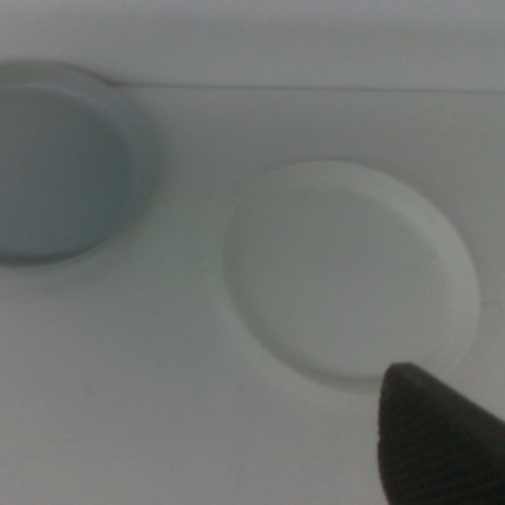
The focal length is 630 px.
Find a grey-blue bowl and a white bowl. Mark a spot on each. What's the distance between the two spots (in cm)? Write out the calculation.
Grey-blue bowl: at (16, 160), depth: about 48.5 cm
White bowl: at (351, 270), depth: about 46.7 cm
Gap across the image: about 26.4 cm
Depth gap = 48.5 - 46.7 = 1.8 cm
Total distance = sqrt(gap across the image^2 + depth gap^2) = sqrt(26.4^2 + 1.8^2) = 26.5 cm
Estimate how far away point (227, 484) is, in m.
0.383
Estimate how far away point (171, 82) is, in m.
0.547
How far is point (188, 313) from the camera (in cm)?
43.6
